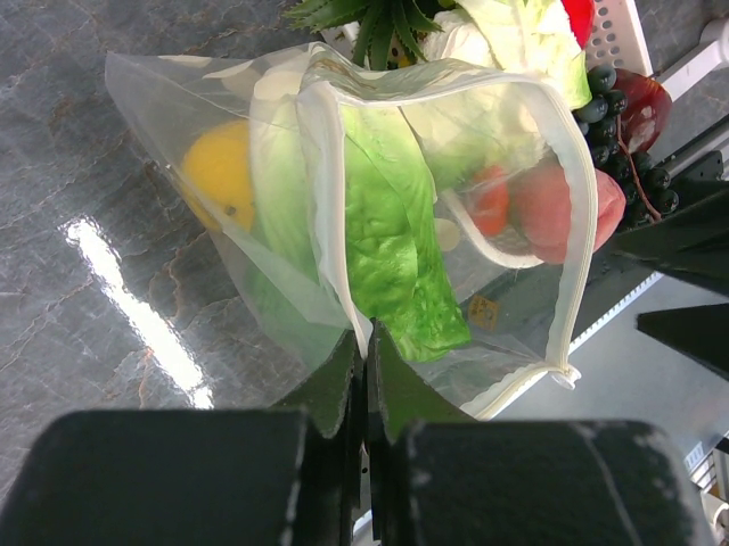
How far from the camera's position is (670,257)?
0.24 meters

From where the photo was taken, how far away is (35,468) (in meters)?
0.03

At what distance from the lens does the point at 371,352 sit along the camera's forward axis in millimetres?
118

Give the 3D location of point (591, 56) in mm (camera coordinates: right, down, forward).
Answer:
(203, -201, 406)

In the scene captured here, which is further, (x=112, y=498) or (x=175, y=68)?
(x=175, y=68)

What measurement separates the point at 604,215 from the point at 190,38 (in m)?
0.31

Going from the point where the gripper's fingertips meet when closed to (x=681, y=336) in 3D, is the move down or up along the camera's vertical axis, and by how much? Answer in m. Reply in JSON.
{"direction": "down", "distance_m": 0.023}

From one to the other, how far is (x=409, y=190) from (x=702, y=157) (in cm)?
59.0

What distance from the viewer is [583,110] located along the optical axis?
0.986ft

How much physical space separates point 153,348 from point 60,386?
63mm

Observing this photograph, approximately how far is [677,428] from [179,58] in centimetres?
82.8

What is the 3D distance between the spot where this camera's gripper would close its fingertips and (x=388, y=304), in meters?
0.04

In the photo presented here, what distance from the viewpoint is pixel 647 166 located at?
0.34m

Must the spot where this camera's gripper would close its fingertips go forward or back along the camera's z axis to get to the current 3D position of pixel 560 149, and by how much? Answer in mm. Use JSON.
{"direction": "forward", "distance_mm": 26}

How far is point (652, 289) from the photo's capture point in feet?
1.96

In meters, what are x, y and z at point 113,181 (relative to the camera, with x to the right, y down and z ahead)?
(-0.175, -0.063, 0.300)

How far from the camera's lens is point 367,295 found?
184mm

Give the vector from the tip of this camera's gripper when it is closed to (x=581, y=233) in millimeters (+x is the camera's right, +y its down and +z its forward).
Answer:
(93, -37, 44)

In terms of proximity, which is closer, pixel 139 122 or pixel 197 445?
pixel 197 445

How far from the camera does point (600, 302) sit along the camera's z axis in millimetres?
549

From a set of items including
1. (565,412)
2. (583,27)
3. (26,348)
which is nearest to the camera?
(26,348)

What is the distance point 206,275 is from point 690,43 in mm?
626

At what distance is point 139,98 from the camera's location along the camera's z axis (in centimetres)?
29.7

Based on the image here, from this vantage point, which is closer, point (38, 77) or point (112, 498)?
point (112, 498)

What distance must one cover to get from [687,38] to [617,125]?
1.131ft

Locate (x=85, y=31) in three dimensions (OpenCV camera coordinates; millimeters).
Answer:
(-180, -154, 279)

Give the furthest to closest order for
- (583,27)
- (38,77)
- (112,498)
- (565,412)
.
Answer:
(565,412)
(583,27)
(38,77)
(112,498)
